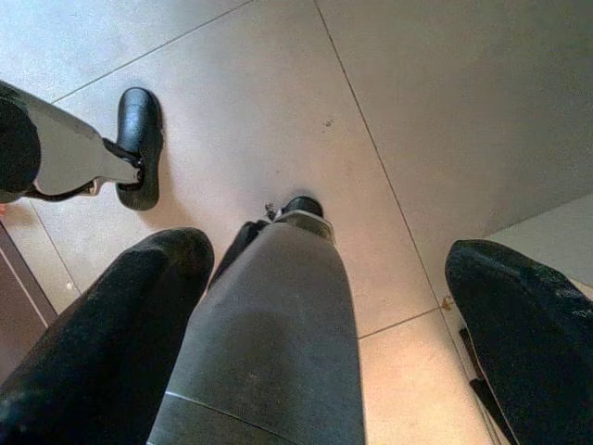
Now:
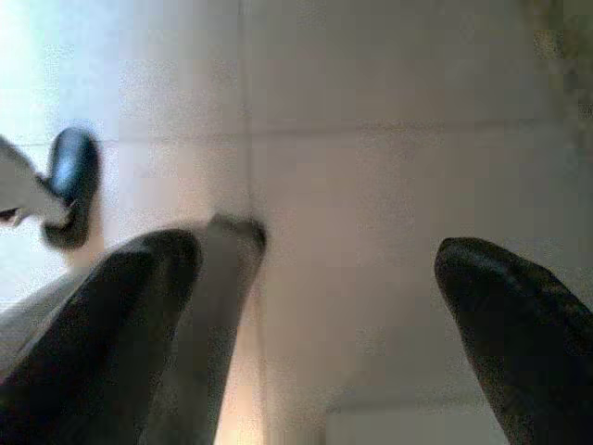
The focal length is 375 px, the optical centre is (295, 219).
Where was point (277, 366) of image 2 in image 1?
[387, 202]
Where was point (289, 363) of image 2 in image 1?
[398, 194]
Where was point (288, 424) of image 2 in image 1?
[418, 259]
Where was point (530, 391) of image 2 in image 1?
on the gripper
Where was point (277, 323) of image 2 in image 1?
[372, 155]
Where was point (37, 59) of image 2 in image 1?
out of view
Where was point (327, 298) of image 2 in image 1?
[415, 108]
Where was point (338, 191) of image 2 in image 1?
out of view
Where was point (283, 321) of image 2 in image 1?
[377, 150]
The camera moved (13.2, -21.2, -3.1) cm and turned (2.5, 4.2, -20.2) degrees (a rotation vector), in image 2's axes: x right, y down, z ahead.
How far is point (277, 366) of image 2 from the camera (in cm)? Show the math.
Match in image 1: (387, 202)
Lens distortion: small
Without the rotation = (387, 202) rotated by (-2.5, -4.2, 20.2) degrees = (356, 246)
Shift in y = 246 - 366 = -120 px
Pixels from centre = 246 - 219 = 27 px
Depth = (focal length * move down - pixels from centre * move ahead) / shift = (375 * (-21.2) - 27 * (-3.1)) / (-120) = (-7950 - (-83.7)) / (-120) = -7866.3 / (-120) = 65.6 cm
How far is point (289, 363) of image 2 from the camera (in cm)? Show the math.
Match in image 1: (398, 194)
Lens distortion: small
Without the rotation = (398, 194) rotated by (-2.5, -4.2, 20.2) degrees = (369, 242)
Shift in y = 242 - 363 = -121 px
Pixels from centre = 242 - 219 = 23 px
Depth = (focal length * move down - pixels from centre * move ahead) / shift = (375 * (-21.2) - 23 * (-3.1)) / (-121) = (-7950 - (-71.3)) / (-121) = -7878.7 / (-121) = 65.1 cm
